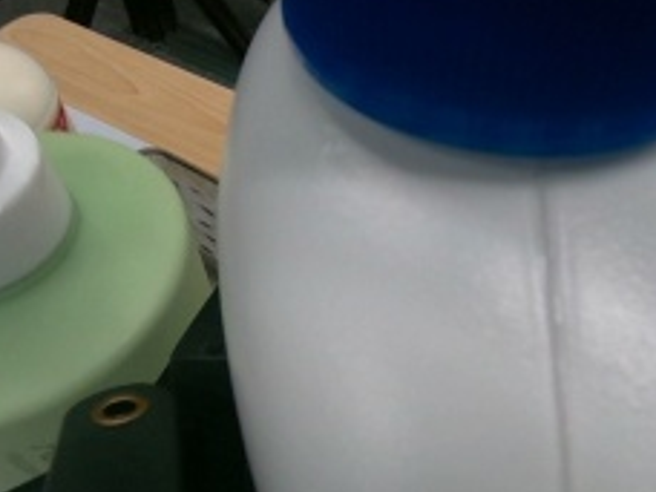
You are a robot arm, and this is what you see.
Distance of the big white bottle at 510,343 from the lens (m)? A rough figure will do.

approximately 0.06 m

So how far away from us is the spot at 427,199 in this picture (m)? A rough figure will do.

approximately 0.07 m

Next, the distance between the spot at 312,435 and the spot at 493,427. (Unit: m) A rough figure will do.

approximately 0.02 m

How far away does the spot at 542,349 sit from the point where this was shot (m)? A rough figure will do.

approximately 0.06 m

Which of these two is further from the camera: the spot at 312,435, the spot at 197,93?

the spot at 197,93

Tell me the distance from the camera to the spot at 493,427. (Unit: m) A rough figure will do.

approximately 0.06 m

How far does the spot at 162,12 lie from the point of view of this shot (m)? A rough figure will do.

approximately 1.56 m

